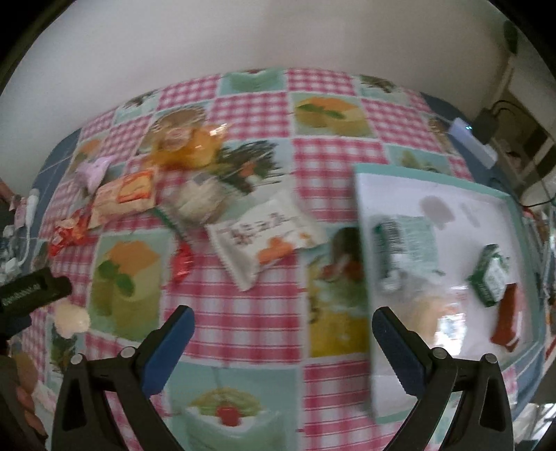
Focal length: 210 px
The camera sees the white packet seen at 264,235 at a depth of 174 millimeters.
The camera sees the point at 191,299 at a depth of 173 millimeters.
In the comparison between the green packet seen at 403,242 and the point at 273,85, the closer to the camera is the green packet seen at 403,242.
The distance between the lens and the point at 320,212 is 205 millimeters.
